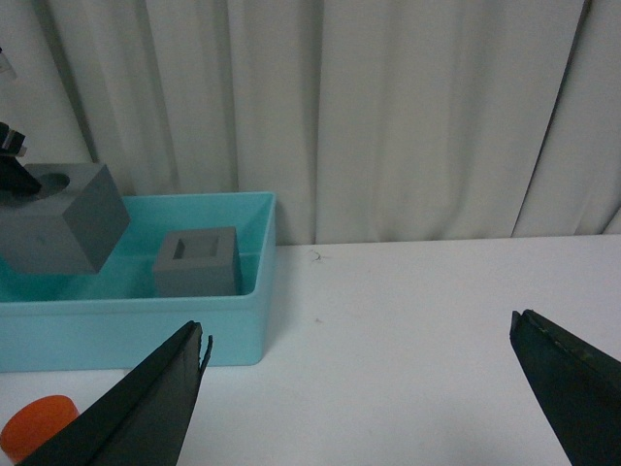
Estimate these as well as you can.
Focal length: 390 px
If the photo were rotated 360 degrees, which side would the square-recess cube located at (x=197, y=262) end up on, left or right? left
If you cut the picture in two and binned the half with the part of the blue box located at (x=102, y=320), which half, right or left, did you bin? left
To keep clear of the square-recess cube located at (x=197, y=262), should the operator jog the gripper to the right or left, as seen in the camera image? right
